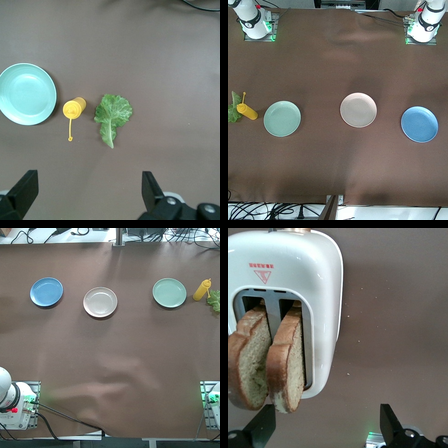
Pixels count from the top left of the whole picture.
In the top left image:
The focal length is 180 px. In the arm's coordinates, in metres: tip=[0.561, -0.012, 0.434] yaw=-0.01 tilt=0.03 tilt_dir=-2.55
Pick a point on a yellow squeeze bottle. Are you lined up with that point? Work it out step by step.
Yellow squeeze bottle: pixel (74, 108)
Going straight down, the gripper lands at: (101, 111)
Error right in the image ≈ -0.065 m
Error up in the image ≈ 0.027 m
Image right, in the arm's axes = (cos(yaw), sin(yaw)) = (cos(-0.01), sin(-0.01)) = (1.000, -0.010)
Image up, in the arm's axes = (-sin(yaw), cos(yaw)) = (0.010, 1.000)
Move = error right * image right + error up * image up = -0.065 * (1.000, -0.010) + 0.027 * (0.010, 1.000) = (-0.065, 0.028) m
Goal = tip + move = (0.561, -0.012) + (-0.065, 0.028) = (0.496, 0.016) m
Distance to move = sqrt((-0.065)^2 + 0.028^2) = 0.071 m
Lined up (within 0.02 m)? 0.071 >= 0.02, so no
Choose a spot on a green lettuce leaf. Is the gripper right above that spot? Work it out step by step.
Green lettuce leaf: pixel (113, 114)
Going straight down, the gripper lands at: (101, 111)
Error right in the image ≈ 0.038 m
Error up in the image ≈ -0.009 m
Image right, in the arm's axes = (cos(yaw), sin(yaw)) = (cos(-0.01), sin(-0.01)) = (1.000, -0.010)
Image up, in the arm's axes = (-sin(yaw), cos(yaw)) = (0.010, 1.000)
Move = error right * image right + error up * image up = 0.038 * (1.000, -0.010) + (-0.009) * (0.010, 1.000) = (0.038, -0.009) m
Goal = tip + move = (0.561, -0.012) + (0.038, -0.009) = (0.599, -0.021) m
Distance to move = sqrt(0.038^2 + (-0.009)^2) = 0.039 m
Lined up (within 0.02 m)? 0.039 >= 0.02, so no
